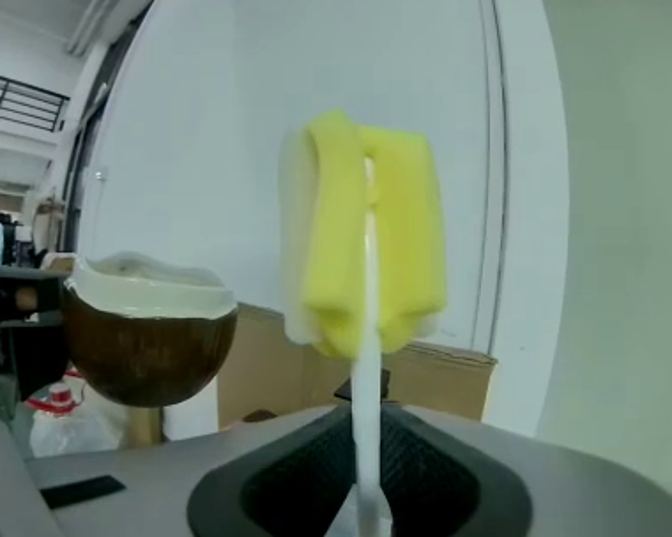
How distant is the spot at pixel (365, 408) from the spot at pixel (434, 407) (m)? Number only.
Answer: 0.346
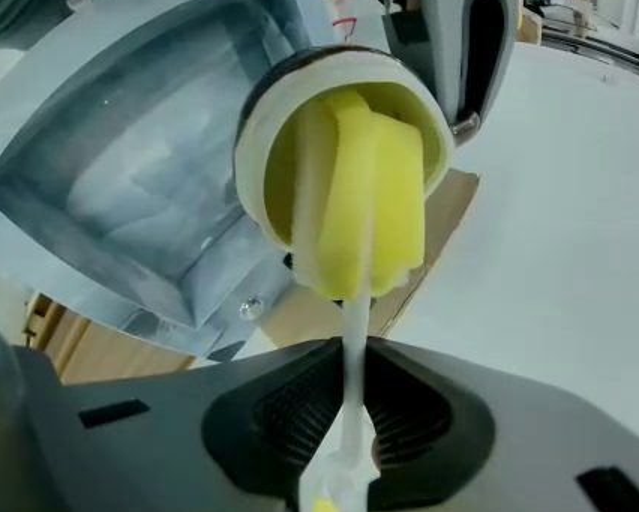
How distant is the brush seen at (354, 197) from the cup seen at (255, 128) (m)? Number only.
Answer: 0.046
